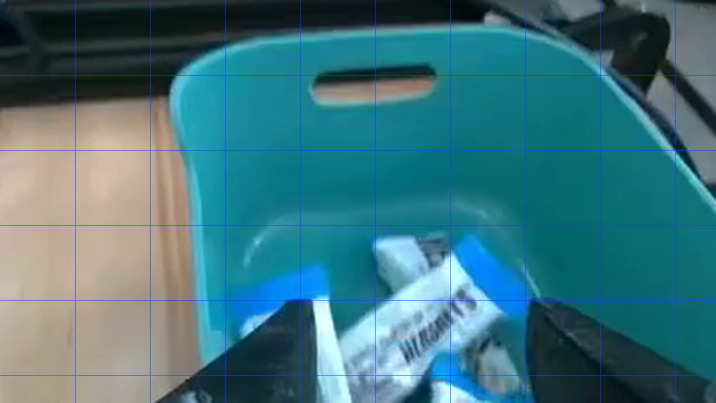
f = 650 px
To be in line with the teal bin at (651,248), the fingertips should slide 3 in right.
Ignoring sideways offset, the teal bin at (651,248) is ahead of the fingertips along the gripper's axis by 4 in.
